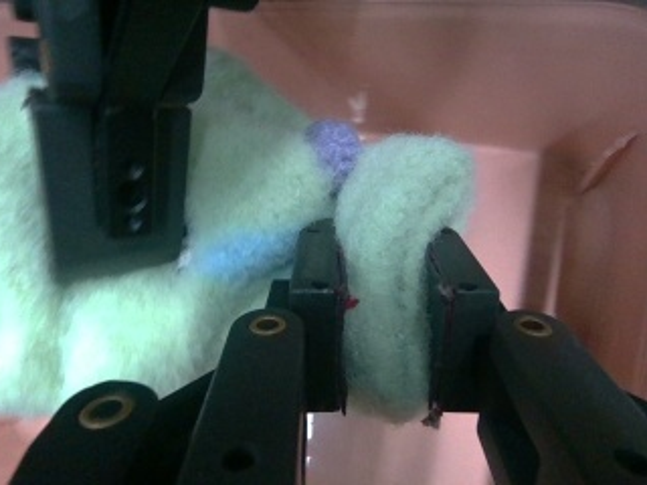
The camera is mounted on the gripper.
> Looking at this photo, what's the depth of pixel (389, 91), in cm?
approximately 15.0 cm
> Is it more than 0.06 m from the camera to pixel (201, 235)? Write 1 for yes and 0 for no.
1
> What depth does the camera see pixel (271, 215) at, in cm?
approximately 9.4 cm
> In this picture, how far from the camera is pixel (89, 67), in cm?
approximately 6.2 cm
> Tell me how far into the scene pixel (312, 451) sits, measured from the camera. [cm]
approximately 17.2 cm
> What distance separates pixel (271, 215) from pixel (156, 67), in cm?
approximately 3.8 cm
